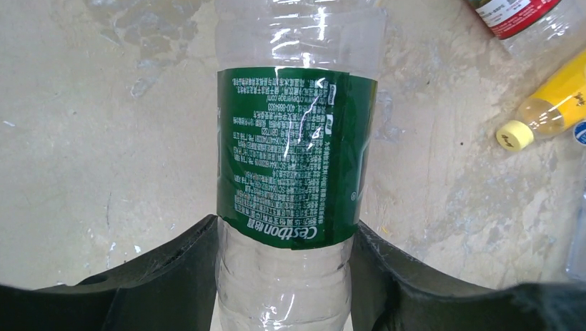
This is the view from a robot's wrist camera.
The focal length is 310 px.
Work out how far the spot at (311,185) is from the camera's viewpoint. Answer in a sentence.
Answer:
The range from the camera to the spot at (311,185) is 9.4 centimetres.
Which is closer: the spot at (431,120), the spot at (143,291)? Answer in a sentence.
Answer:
Between the spot at (143,291) and the spot at (431,120), the nearer to the camera turns out to be the spot at (143,291).
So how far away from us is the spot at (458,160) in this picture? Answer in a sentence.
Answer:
In this image, the depth of the spot at (458,160) is roughly 33.1 centimetres.
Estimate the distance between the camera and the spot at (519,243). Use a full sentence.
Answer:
The camera's distance to the spot at (519,243) comes out to 33.8 centimetres.
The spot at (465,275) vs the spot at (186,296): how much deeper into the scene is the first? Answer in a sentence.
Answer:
In this image, the spot at (465,275) is behind the spot at (186,296) by roughly 23.7 centimetres.
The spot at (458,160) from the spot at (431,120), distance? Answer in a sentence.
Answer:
From the spot at (458,160) to the spot at (431,120) it is 5.2 centimetres.
